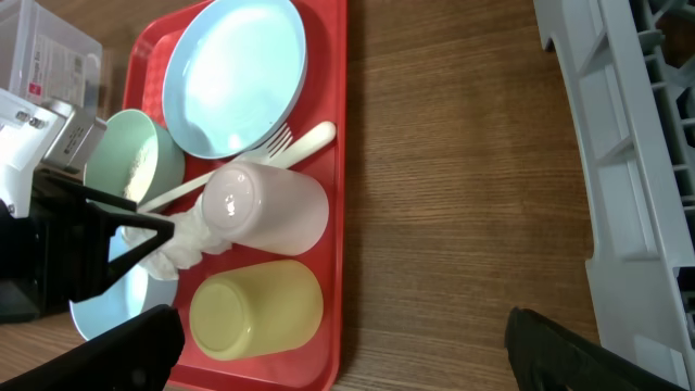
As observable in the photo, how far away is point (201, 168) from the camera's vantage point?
376mm

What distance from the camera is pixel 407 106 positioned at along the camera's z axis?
0.973 feet

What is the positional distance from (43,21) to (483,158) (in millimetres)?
526

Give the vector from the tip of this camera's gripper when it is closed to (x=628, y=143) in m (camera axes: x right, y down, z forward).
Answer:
(0.126, -0.057, 0.060)

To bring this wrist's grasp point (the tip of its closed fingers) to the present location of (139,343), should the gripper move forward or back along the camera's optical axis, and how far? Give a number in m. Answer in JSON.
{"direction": "back", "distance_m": 0.019}

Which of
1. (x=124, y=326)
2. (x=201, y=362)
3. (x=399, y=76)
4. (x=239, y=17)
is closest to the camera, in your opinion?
(x=124, y=326)

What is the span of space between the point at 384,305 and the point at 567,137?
18.0cm

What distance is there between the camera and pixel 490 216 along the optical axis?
256mm

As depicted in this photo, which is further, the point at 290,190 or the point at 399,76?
the point at 399,76

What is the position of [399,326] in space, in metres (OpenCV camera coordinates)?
(0.042, 0.101, 0.269)

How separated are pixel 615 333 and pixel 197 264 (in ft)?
1.122

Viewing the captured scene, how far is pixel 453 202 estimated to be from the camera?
0.879 feet

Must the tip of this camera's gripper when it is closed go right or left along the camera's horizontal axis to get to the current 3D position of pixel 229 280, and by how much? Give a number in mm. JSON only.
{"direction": "left", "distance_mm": 76}

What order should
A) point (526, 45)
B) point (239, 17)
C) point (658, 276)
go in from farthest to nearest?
1. point (239, 17)
2. point (526, 45)
3. point (658, 276)

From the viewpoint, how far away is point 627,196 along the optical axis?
0.566 ft

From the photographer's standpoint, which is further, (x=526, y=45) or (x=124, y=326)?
(x=526, y=45)

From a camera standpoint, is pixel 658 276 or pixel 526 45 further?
pixel 526 45

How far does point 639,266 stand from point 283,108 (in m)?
0.272

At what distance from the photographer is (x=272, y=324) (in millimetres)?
239

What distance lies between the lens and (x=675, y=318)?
13.5cm

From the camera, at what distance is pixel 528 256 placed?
0.792 feet

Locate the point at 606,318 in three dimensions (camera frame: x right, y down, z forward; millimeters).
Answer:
(153, 73, 204)

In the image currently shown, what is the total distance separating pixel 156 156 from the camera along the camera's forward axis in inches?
13.32

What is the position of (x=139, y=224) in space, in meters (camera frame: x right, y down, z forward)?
(-0.154, 0.022, 0.264)

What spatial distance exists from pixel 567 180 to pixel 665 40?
0.350 feet

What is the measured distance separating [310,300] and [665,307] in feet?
0.700

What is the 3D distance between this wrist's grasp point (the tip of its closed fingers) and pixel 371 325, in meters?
0.196
